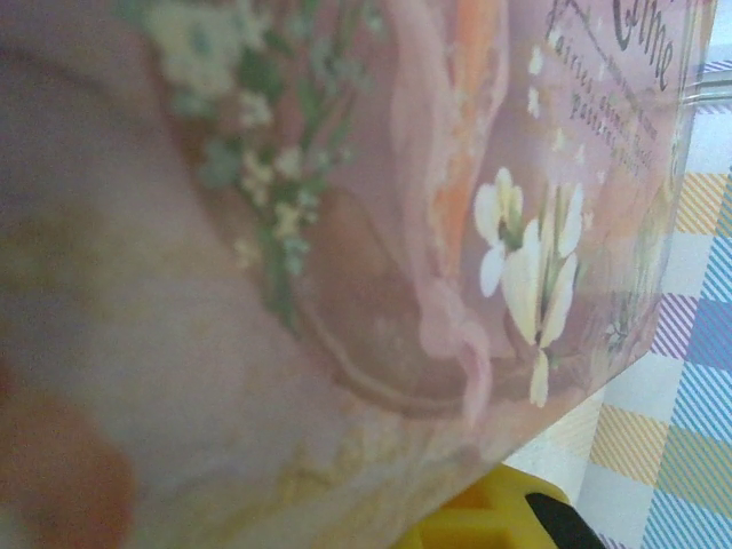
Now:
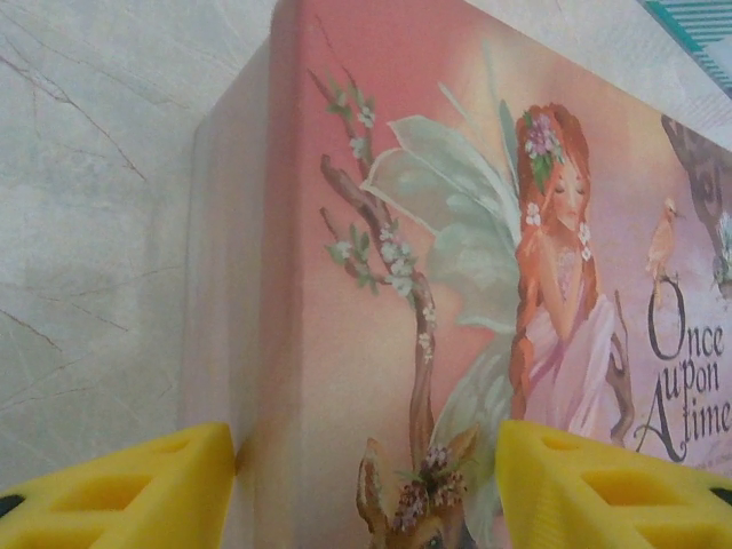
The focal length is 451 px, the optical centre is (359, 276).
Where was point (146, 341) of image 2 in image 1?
out of view
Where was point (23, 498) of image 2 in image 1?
on the gripper
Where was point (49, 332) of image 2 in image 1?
out of view
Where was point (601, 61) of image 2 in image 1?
out of view
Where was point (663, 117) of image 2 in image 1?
out of view
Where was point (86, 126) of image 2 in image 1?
out of view
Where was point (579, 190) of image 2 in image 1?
out of view
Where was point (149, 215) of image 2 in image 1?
out of view
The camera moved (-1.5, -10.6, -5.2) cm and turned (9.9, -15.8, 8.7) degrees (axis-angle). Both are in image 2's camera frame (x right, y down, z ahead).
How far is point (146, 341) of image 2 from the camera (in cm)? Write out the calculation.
Same point in image 1: out of view, so can't triangulate
Depth by eye: about 13.6 cm
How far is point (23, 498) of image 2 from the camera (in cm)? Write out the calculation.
Same point in image 1: it moves with the camera, so can't triangulate
Depth by eye: about 6.3 cm
